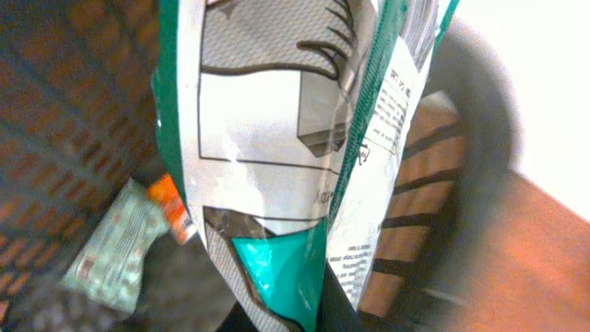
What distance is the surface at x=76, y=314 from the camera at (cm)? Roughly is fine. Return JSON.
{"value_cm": 32}
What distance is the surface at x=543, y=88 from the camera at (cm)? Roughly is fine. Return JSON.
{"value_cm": 40}
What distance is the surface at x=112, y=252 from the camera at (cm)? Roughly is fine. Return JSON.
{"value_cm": 31}
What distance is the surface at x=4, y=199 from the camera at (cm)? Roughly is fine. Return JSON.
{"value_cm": 23}
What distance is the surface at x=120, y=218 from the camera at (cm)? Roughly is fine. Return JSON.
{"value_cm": 32}
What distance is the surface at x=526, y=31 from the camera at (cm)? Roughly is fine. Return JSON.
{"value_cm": 36}
